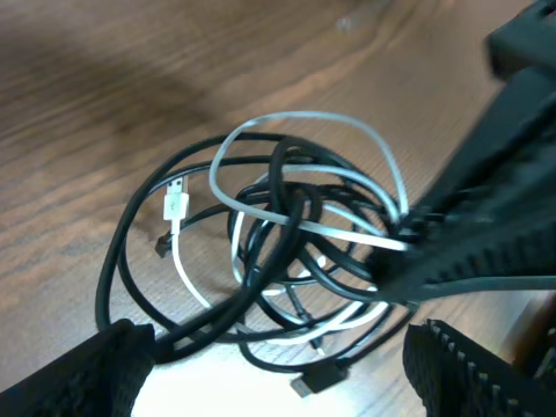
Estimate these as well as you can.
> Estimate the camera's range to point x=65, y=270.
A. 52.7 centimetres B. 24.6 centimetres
B. 24.6 centimetres
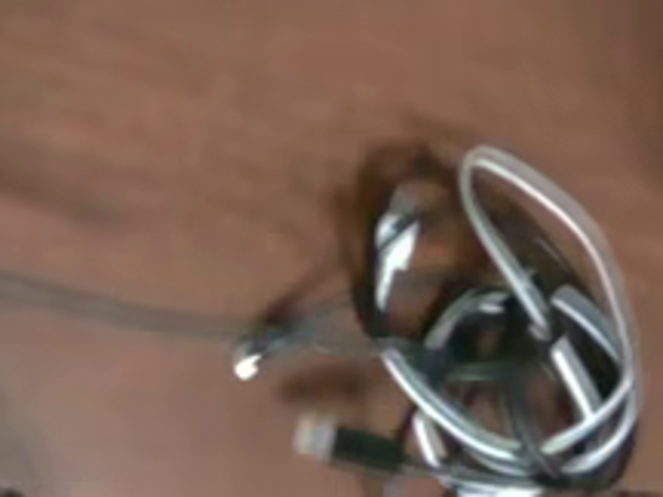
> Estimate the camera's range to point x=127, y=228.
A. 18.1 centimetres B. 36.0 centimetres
B. 36.0 centimetres
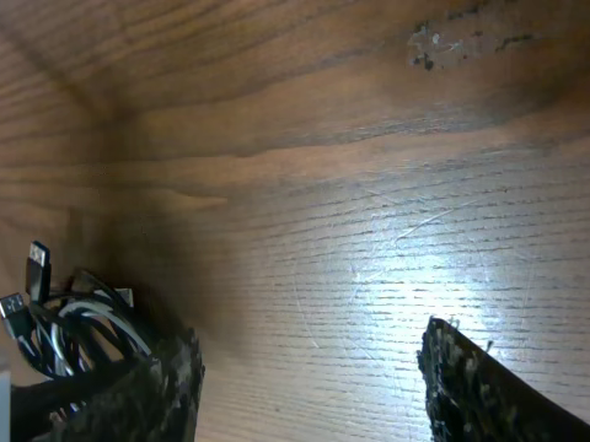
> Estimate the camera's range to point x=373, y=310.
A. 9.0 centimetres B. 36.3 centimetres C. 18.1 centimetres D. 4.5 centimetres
C. 18.1 centimetres
